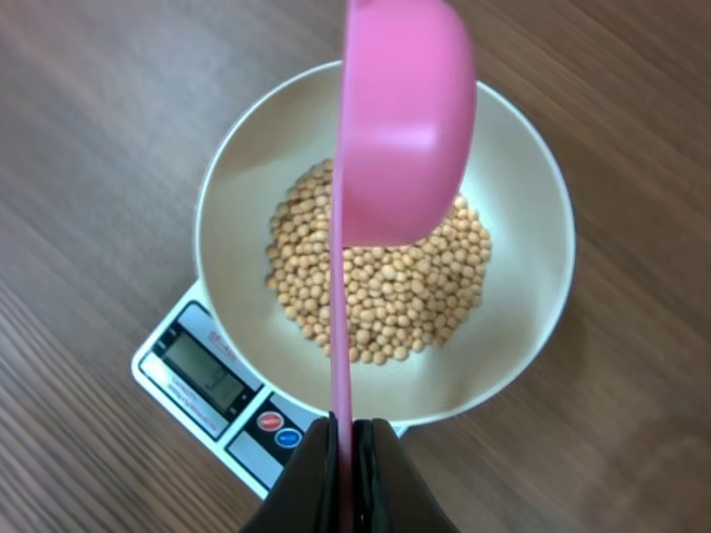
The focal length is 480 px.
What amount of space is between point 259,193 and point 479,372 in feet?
0.470

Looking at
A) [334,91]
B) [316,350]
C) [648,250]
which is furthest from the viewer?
[648,250]

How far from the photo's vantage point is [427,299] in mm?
259

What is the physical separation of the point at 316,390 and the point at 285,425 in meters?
0.074

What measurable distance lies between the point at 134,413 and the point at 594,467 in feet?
0.941

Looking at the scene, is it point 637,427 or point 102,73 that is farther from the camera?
point 102,73

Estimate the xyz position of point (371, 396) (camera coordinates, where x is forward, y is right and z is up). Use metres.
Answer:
(0.230, 0.007, -0.062)

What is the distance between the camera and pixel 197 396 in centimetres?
28.4

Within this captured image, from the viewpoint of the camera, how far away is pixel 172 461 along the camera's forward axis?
29.4cm

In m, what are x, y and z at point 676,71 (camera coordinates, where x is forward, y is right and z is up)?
(0.332, 0.223, 0.136)

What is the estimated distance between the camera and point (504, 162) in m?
0.237

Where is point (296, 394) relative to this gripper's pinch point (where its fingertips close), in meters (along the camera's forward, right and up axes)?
(0.113, -0.024, -0.021)

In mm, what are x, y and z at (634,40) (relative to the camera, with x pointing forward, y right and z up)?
(336, 197, 159)

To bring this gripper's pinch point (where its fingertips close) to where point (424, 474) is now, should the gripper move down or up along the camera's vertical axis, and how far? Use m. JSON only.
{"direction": "down", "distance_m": 0.092}

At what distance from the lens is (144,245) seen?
315mm

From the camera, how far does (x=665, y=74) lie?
33.2 cm

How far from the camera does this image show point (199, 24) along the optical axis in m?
0.339

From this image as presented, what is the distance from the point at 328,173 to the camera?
0.269 meters

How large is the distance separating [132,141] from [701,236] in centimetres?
38.6

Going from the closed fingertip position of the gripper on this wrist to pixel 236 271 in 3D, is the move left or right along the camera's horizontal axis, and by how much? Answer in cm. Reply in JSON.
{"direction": "left", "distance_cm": 5.9}

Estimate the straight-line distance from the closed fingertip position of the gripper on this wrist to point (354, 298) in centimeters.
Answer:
16.3

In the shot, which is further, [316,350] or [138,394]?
[138,394]

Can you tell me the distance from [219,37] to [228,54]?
0.014 m

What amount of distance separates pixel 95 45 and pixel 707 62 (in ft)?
1.413

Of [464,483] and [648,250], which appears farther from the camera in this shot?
[648,250]

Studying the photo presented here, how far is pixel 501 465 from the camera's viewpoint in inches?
11.54

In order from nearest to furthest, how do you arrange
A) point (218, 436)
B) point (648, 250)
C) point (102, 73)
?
point (218, 436), point (648, 250), point (102, 73)
